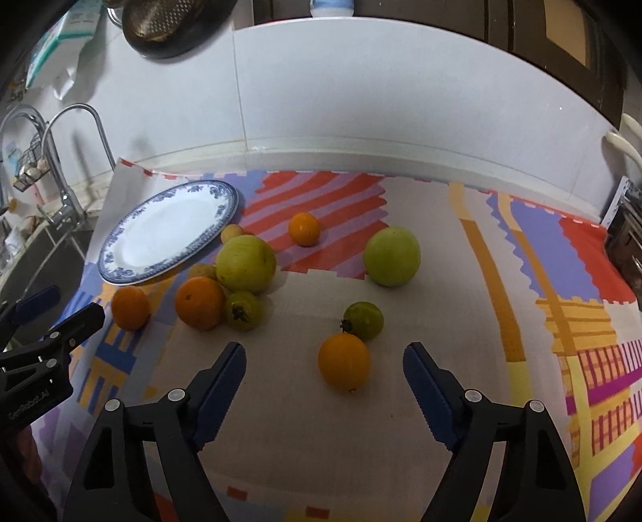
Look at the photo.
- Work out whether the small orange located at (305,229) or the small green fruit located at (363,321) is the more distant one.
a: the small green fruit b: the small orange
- b
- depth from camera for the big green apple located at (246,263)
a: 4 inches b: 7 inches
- b
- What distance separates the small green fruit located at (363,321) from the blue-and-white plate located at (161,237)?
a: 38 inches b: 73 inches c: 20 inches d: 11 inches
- d
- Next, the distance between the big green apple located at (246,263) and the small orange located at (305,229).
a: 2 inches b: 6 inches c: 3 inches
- c
